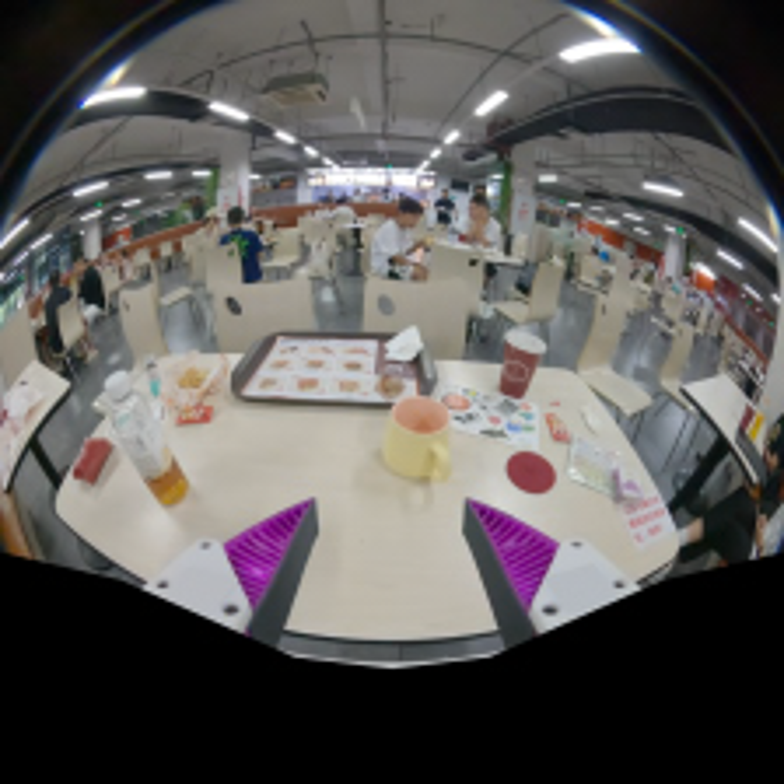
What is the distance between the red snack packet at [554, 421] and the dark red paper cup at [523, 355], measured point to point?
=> I'd say 150 mm.
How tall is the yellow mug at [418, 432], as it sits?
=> Its top is 89 mm up.
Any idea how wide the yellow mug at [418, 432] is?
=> Looks like 85 mm.
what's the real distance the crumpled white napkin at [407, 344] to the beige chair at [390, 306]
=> About 253 mm.
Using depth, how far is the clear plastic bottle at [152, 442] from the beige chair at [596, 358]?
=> About 1842 mm, straight-line.
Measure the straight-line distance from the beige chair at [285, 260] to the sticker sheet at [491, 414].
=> Roughly 3382 mm in a straight line.
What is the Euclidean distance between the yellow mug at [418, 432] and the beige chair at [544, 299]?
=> 1872 mm
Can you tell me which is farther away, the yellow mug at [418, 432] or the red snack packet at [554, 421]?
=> The red snack packet is deeper.
